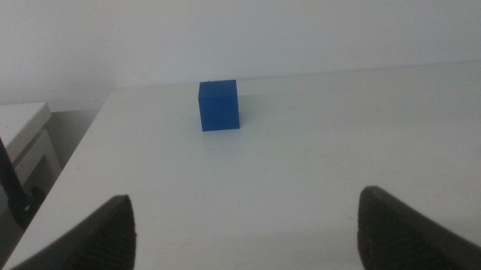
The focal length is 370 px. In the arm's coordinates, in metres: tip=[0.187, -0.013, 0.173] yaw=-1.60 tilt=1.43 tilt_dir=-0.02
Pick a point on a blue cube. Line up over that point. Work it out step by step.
Blue cube: at (219, 105)
Spot straight below the gripper: below the image
Gap right in the image ≈ -0.033 m
Gap up in the image ≈ 0.335 m
Image right, in the arm's axes = (cos(yaw), sin(yaw)) = (cos(-1.60), sin(-1.60)) = (-0.029, -1.000)
Image up, in the arm's axes = (-sin(yaw), cos(yaw)) = (1.000, -0.029)
Move = gap right × image right + gap up × image up = -0.033 × (-0.029, -1.000) + 0.335 × (1.000, -0.029) = (0.336, 0.023) m
Goal = tip + move = (0.187, -0.013) + (0.336, 0.023) = (0.523, 0.010) m
Length of the move = √(0.336² + 0.023²) = 0.337 m
Already lined up (within 0.02 m)? 0.337 ≥ 0.02, so no
